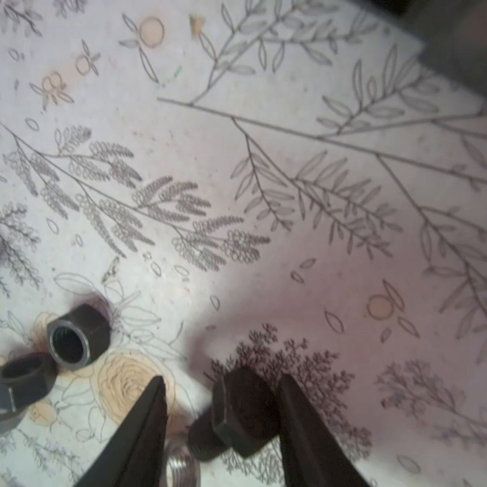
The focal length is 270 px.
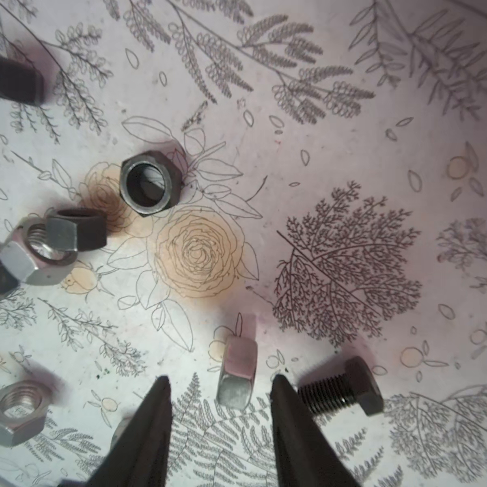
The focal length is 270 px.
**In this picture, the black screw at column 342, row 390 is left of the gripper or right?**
Should be right.

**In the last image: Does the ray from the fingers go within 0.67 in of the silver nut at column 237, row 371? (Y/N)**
Y

